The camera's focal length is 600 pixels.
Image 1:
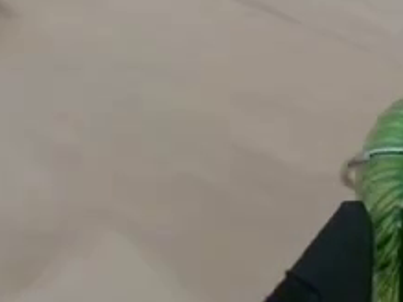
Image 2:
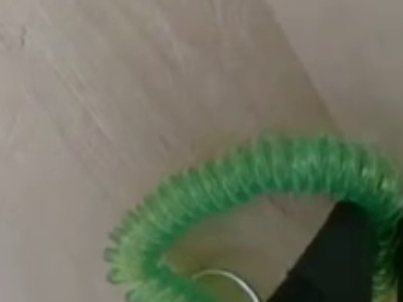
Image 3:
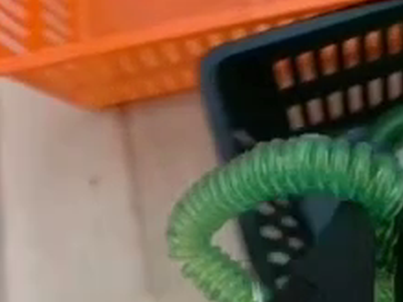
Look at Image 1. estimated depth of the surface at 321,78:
18 cm
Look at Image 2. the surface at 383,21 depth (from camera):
9 cm
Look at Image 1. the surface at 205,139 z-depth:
19 cm
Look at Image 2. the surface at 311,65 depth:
10 cm
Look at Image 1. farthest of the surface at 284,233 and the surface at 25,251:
The surface at 25,251
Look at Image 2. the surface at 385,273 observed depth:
9 cm
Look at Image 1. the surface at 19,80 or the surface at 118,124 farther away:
The surface at 19,80
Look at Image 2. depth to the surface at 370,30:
9 cm
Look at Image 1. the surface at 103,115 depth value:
21 cm
